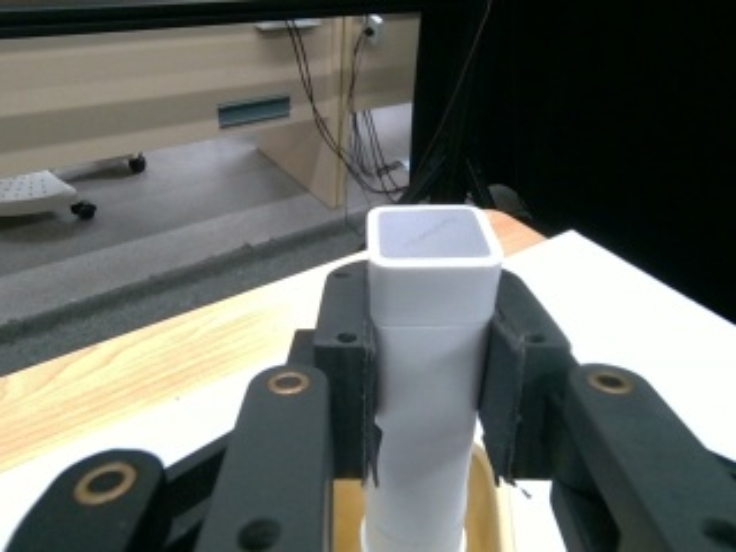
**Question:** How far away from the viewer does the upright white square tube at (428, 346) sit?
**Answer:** 8.8 centimetres

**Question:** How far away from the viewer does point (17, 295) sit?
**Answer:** 130.8 centimetres

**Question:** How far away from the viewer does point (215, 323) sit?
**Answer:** 39.8 centimetres

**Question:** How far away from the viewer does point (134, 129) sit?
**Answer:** 124.1 centimetres

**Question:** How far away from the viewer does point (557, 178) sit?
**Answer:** 137.8 centimetres

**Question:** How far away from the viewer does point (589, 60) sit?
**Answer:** 119.4 centimetres

